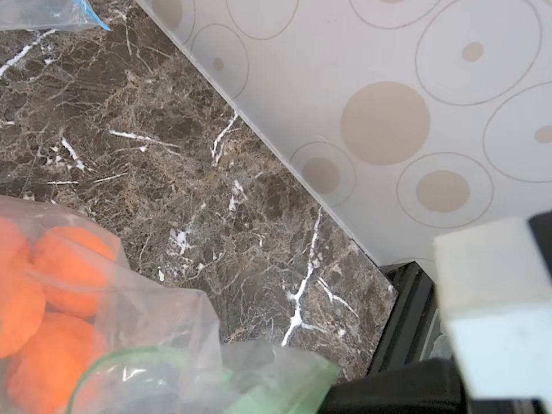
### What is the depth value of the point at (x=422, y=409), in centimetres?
15.0

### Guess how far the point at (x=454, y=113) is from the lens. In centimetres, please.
51.5

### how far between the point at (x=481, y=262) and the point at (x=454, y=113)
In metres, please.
0.452

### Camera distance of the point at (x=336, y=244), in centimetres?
54.6

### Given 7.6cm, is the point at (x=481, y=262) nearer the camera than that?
nope

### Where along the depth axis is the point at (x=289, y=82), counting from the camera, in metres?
0.573

